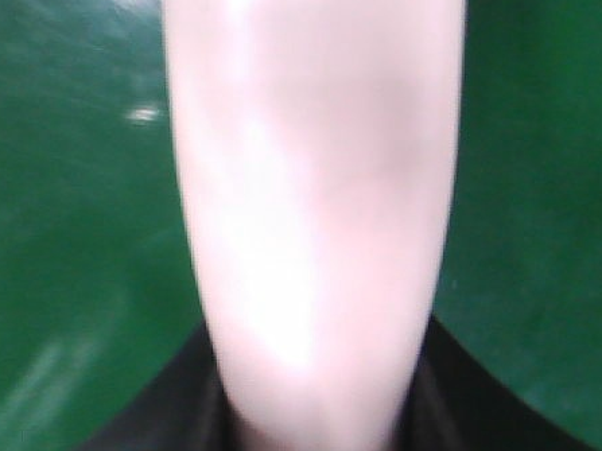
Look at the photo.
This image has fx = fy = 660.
Operator: Next, the distance between the spot at (x=77, y=271) and the spot at (x=282, y=299). (in centimetres) Tell me briefly.
Robot: 10.4 cm
Operator: Next, the distance between the spot at (x=2, y=163) and the spot at (x=164, y=279). (in centimetres) Tell me briefly.
Robot: 4.9 cm
Operator: Next, the distance between the spot at (x=431, y=287) and the spot at (x=76, y=137). (in centimetres) Tell me briefly.
Robot: 10.2 cm
Operator: From this vantage point, how far off is the spot at (x=2, y=163)? (in centimetres) Answer in a sentence.
Robot: I'd say 16.6 cm.
Operator: Checking: how far is the spot at (x=76, y=137) from my camera right now? (in centimetres) Answer in a sentence.
Robot: The depth is 16.3 cm.
Operator: Could you check which is nearer to the camera, the spot at (x=164, y=279) or the spot at (x=282, y=299)? Tell me briefly.
Robot: Looks like the spot at (x=282, y=299).
Operator: Checking: how far is the spot at (x=431, y=287) from my camera right now? (in centimetres) Tell me briefly.
Robot: Approximately 10.1 cm.
